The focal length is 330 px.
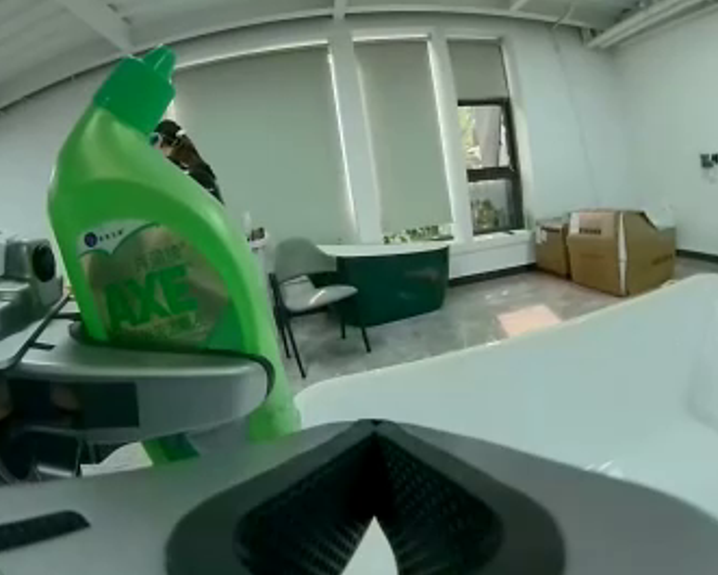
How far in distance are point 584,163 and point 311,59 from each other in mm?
2990

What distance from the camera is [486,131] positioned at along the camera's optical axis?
304.1 cm

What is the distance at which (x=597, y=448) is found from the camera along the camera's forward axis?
0.76 meters

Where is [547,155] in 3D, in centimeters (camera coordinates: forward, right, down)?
(290.2, 192.9, -134.5)

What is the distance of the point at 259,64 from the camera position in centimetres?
259.9

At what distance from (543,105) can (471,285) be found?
203.1 cm

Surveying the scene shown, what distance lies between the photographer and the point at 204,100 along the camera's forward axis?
2.64 metres

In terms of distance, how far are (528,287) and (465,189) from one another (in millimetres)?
1086

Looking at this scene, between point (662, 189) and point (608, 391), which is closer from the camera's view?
point (608, 391)

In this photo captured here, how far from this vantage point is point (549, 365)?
0.73m

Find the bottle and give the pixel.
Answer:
(146, 283)

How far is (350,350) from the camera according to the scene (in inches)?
83.92

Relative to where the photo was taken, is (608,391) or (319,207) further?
(319,207)

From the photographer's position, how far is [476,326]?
7.031ft

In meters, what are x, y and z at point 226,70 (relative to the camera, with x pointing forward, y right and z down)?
(2.589, -1.255, -2.000)

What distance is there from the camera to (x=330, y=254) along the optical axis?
85.03 inches

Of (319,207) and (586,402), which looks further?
(319,207)

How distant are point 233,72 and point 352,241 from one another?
1.97 meters
